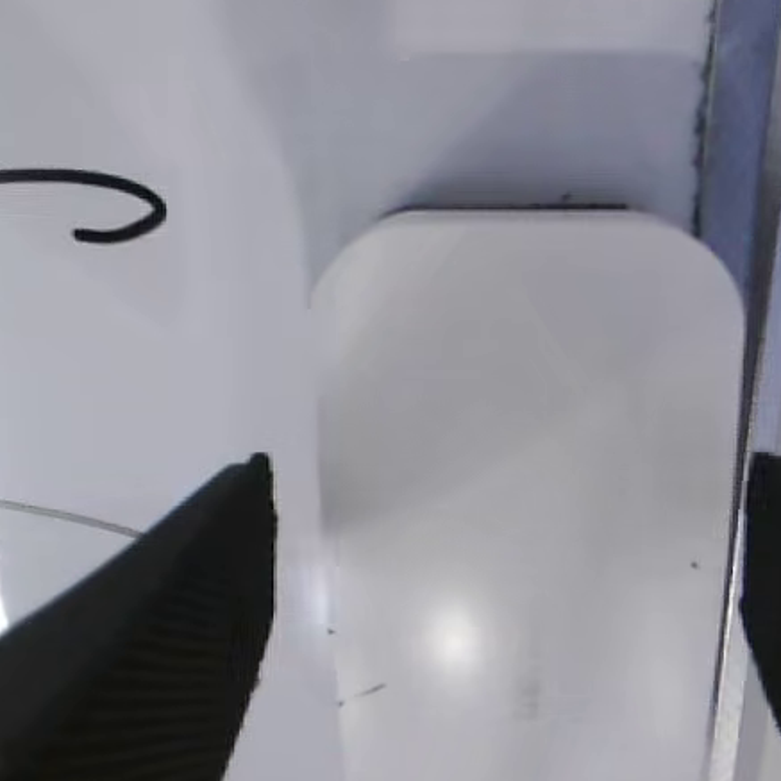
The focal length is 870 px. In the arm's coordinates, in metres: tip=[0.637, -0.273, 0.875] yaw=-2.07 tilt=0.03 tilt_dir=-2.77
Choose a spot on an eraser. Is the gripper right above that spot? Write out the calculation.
Eraser: at (529, 333)
Spot straight below the gripper: (504, 482)
Gap right in the image ≈ 0.004 m
Gap up in the image ≈ 0.023 m
Image right, in the arm's axes = (cos(yaw), sin(yaw)) = (cos(-2.07), sin(-2.07)) = (-0.479, -0.878)
Image up, in the arm's axes = (-sin(yaw), cos(yaw)) = (0.878, -0.479)
Move = gap right · image right + gap up · image up = 0.004 · (-0.479, -0.878) + 0.023 · (0.878, -0.479) = (0.018, -0.015) m
Target = tip + move = (0.637, -0.273) + (0.018, -0.015) = (0.655, -0.288) m
Distance to move = √(0.018² + (-0.015)²) = 0.023 m
Lined up (within 0.02 m)? 0.023 ≥ 0.02, so no
